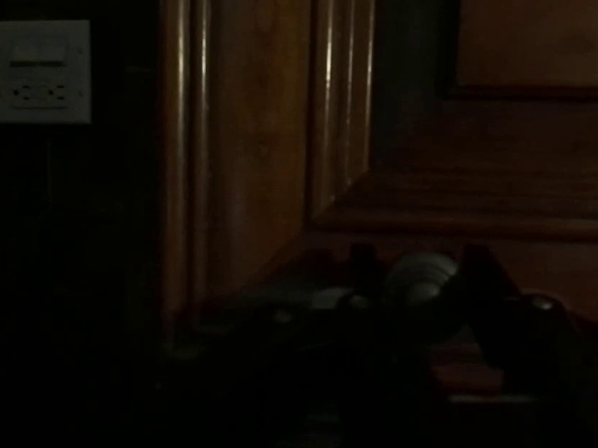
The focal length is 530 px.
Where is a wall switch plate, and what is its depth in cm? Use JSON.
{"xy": [43, 75], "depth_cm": 58.9}
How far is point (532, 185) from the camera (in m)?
0.175
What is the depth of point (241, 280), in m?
0.188
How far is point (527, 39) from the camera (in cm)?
16.7
